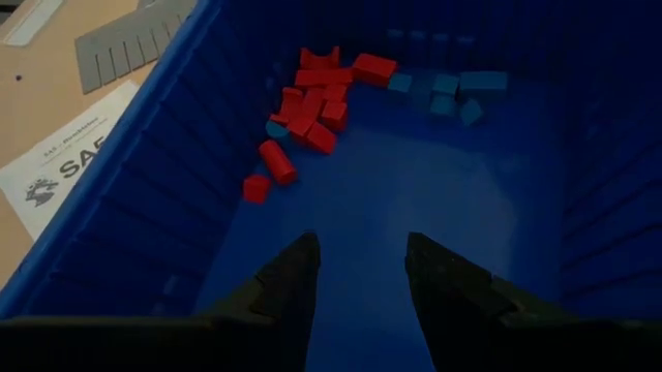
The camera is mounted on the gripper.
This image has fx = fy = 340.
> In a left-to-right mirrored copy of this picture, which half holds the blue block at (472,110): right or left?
left
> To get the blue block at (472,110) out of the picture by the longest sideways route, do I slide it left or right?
left
